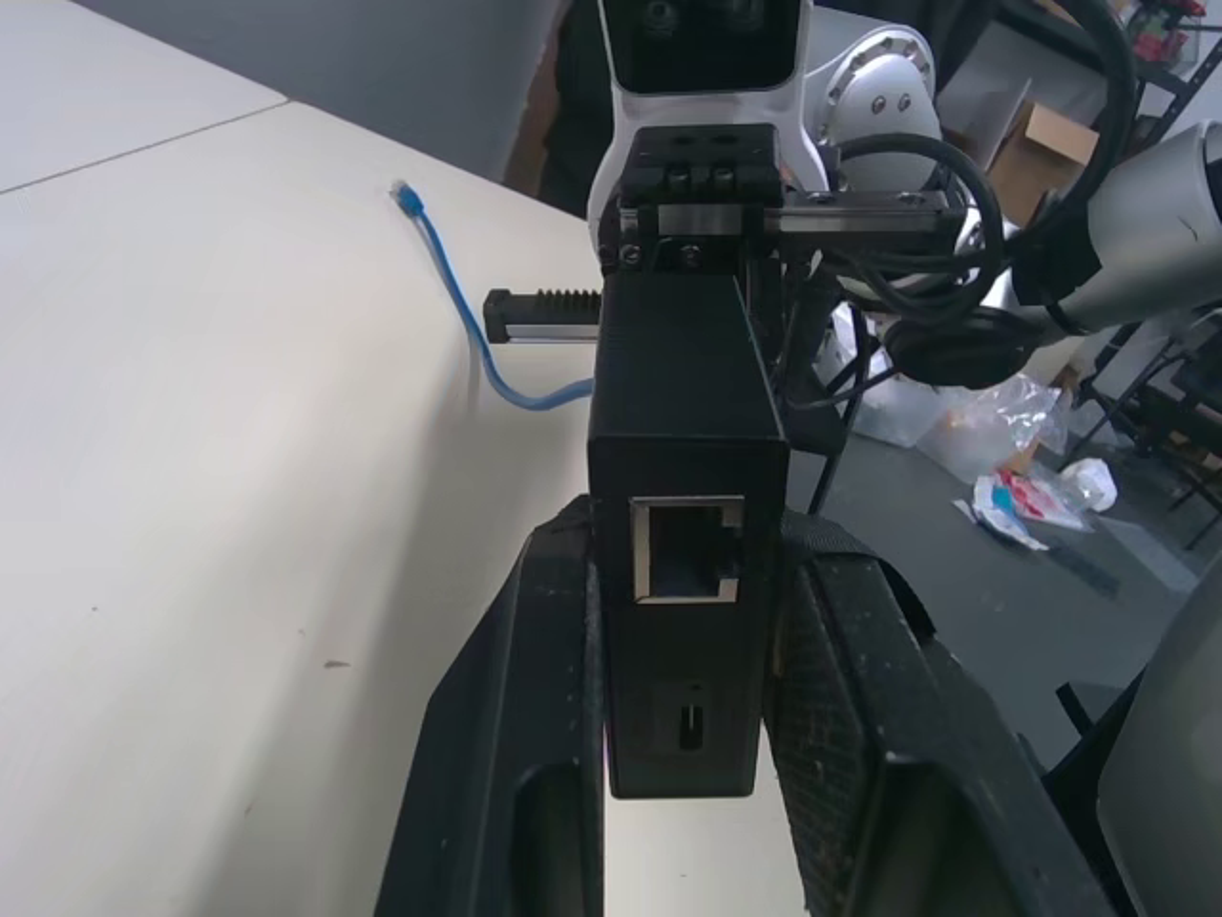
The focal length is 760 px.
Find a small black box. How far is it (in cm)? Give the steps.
Pixel: (690, 453)
Edges: (594, 535), (778, 535)
Apparent size = 778 − 594 = 184 px
True size ≈ 1.9 cm
Depth = focal length × true size ÷ apparent size = 760 × 1.9 ÷ 184 = 7.8 cm
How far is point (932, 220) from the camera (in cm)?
16.1
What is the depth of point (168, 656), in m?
0.192
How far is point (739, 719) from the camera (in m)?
0.087
